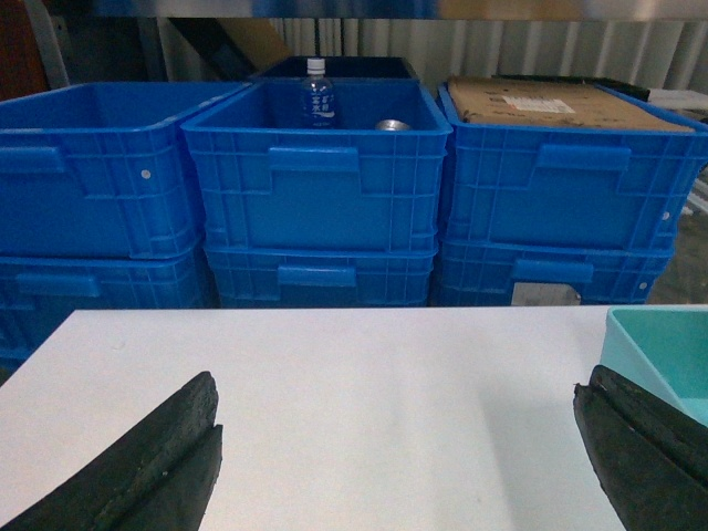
### how far is pixel column 132, row 480 from pixel column 688, row 33 in real life
96.5 in

### Estimate how far from the lens pixel column 381, row 391 is.
17.7 in

### What is the depth value of pixel column 688, row 33?
71.9 in

### Where along the depth axis is pixel column 80, row 138, counting from the camera?
19.0 in

### Say the depth of pixel column 226, row 115.
25.0 in

### depth of pixel column 132, row 480
2.7 in

### In the actual world, pixel column 487, row 157 is how far from pixel column 381, row 391?
12.5 in

### Tell me the distance from the viewpoint to pixel column 514, row 409.
16.8 in

